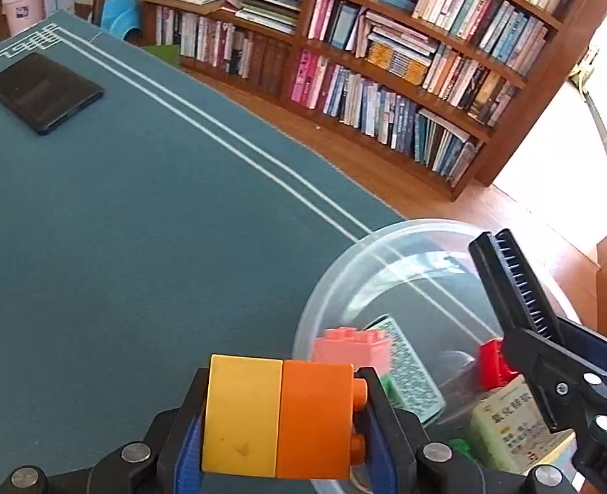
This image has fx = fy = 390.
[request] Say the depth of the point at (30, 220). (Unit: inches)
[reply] roughly 9.1 in
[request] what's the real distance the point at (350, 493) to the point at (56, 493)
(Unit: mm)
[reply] roughly 146 mm
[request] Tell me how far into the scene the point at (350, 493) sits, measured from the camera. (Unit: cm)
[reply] roughly 16.0 cm
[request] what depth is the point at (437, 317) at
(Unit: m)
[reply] roughly 0.252 m
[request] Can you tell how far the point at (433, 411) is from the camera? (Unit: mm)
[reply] roughly 190 mm
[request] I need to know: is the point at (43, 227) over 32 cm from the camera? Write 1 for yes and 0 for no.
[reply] 0
